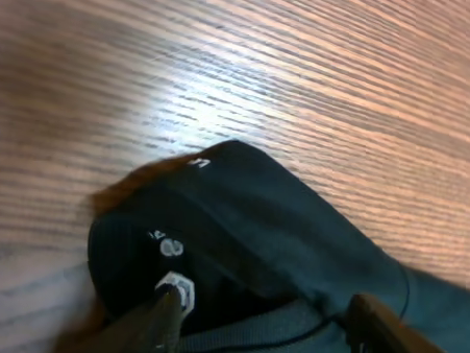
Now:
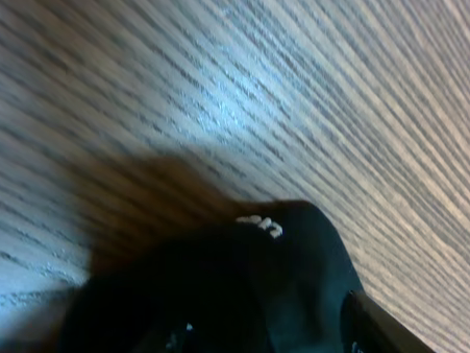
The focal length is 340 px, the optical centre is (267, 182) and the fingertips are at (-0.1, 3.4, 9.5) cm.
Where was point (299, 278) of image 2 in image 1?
[228, 187]
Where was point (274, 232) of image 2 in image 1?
[202, 164]
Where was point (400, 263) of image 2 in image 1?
[337, 160]
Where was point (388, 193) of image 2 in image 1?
[293, 111]
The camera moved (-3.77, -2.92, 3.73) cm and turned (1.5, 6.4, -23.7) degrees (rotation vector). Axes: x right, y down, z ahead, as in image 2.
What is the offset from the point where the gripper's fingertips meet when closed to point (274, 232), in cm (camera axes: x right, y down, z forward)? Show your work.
Same point in image 1: (202, 164)
Lens distortion: small
Without the rotation = (202, 164) rotated by (-1.5, -6.4, 23.7) degrees = (174, 139)
Shift in x = 174 - 274 = -100 px
Pixels from centre = 174 - 267 = -93 px
Depth = (focal length * move right - pixels from centre * move ahead) / shift = (340 * (-3.77) - (-93) * 3.73) / (-100) = (-1281.8 - (-346.89)) / (-100) = -934.91 / (-100) = 9.3 cm
Right of the camera = (x - centre x) * depth / focal length = (274 - 267) * 9.3 / 340 = 0.2 cm
Down from the camera = (y - centre y) * depth / focal length = (232 - 182) * 9.3 / 340 = 1.4 cm
From the fingertips = (right, down, depth) - fingertips = (0.2, 1.4, 9.3) - (-0.1, 3.4, 9.5) = (0.3, -2.0, -0.2) cm
Between the fingers? no
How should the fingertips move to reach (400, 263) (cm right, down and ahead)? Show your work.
Same point in image 1: (337, 160)
Lens distortion: small
Without the rotation = (337, 160) rotated by (-1.5, -6.4, 23.7) degrees = (300, 191)
Shift in x = 300 - 400 = -100 px
Pixels from centre = 300 - 267 = 33 px
Depth = (focal length * move right - pixels from centre * move ahead) / shift = (340 * (-3.77) - 33 * 3.73) / (-100) = (-1281.8 - 123.09) / (-100) = -1404.89 / (-100) = 14.0 cm
Right of the camera = (x - centre x) * depth / focal length = (400 - 267) * 14.0 / 340 = 5.5 cm
Down from the camera = (y - centre y) * depth / focal length = (263 - 182) * 14.0 / 340 = 3.3 cm
From the fingertips = (right, down, depth) - fingertips = (5.5, 3.3, 14.0) - (-0.1, 3.4, 9.5) = (5.6, -0.1, 4.5) cm
Between the fingers? no
